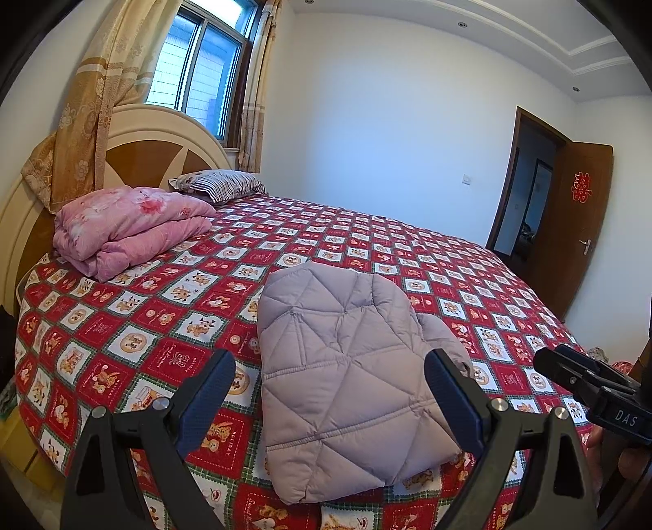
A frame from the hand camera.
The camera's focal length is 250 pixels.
[request] Point to the round headboard, then give the depth in cm. Answer absent if you can't see it.
[reply] (154, 151), 91 cm
[request] Give the pixel coordinates of the striped pillow. Answer absent if you can't see it.
[reply] (221, 186)
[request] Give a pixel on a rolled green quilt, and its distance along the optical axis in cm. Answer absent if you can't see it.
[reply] absent
[request] Distance from camera to the bed at (134, 351): does it exceed 70 cm? (yes/no)
Answer absent if you can't see it.
[reply] No
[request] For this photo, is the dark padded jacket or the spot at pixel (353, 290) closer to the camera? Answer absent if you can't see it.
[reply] absent
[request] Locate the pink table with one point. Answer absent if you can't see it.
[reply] absent
